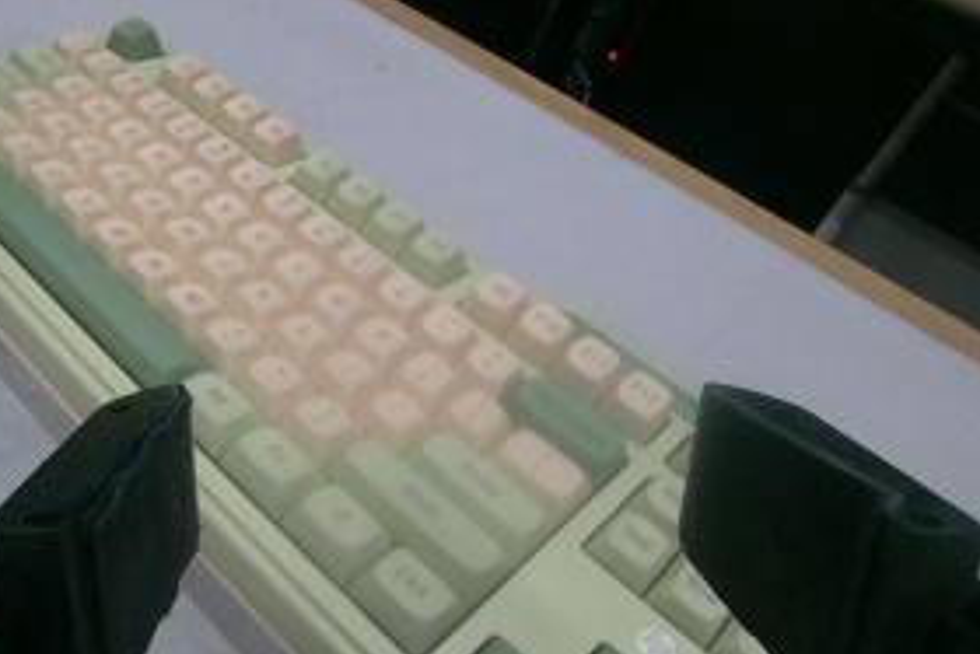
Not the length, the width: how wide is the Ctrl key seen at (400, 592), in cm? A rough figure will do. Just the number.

2

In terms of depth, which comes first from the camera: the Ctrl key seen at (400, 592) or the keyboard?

Ctrl key

